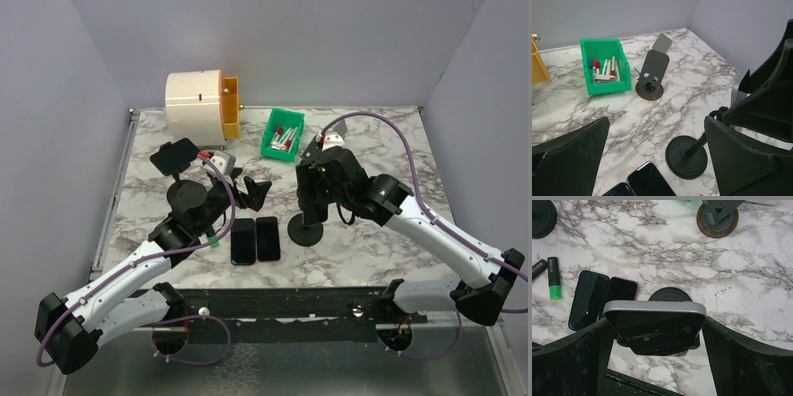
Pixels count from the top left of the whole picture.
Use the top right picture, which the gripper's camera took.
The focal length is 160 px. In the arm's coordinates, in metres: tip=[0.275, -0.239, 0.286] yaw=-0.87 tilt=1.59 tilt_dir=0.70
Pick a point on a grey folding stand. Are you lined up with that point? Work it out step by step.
Grey folding stand: at (653, 69)
Going straight down, the gripper lands at: (632, 186)
Error right in the picture ≈ 0.017 m
Error up in the picture ≈ 0.289 m
Picture right, in the arm's axes = (cos(yaw), sin(yaw)) = (cos(-0.87), sin(-0.87)) = (0.645, -0.764)
Picture up, in the arm's axes = (-sin(yaw), cos(yaw)) = (0.764, 0.645)
Move = error right × picture right + error up × picture up = 0.017 × (0.645, -0.764) + 0.289 × (0.764, 0.645) = (0.232, 0.173) m
Target = tip + move = (0.275, -0.239) + (0.232, 0.173) = (0.507, -0.066) m
Distance to move = √(0.232² + 0.173²) = 0.289 m
Lined up (within 0.02 m)? 0.289 ≥ 0.02, so no
